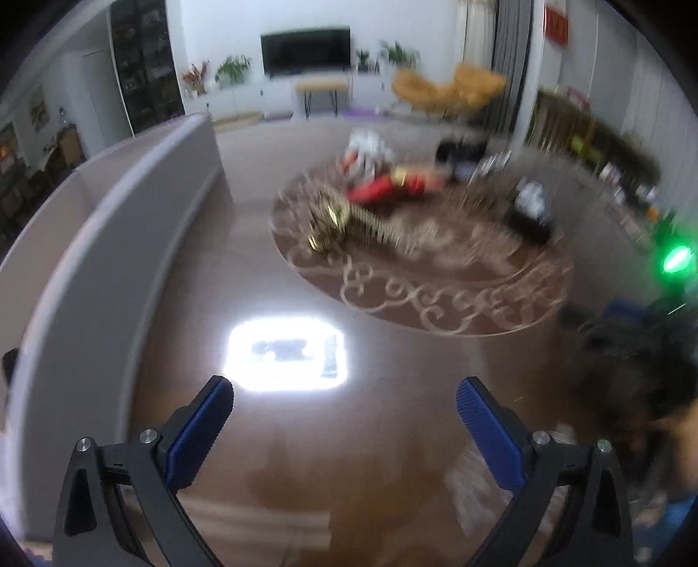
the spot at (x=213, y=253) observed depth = 250 mm
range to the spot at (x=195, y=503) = 119 mm
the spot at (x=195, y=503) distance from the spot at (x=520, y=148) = 799 mm
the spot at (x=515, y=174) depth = 357 mm
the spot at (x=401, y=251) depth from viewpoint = 240 mm
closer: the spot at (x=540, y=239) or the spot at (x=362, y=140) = The spot at (x=540, y=239)
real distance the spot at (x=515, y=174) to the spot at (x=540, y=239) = 207 mm
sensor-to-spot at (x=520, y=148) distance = 458 mm
